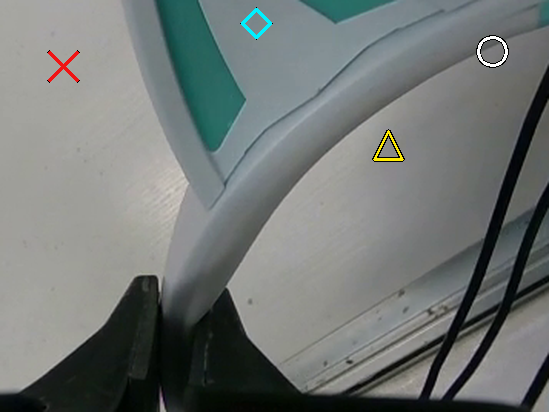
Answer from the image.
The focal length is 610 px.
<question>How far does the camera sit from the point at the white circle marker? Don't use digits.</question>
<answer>Thirty-three centimetres</answer>
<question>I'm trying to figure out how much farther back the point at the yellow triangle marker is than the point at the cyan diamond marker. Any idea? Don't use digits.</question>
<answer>Twenty-six centimetres</answer>
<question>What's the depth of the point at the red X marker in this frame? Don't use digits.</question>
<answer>Thirty-eight centimetres</answer>
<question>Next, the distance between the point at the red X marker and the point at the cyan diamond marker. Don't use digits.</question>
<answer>Thirty-three centimetres</answer>
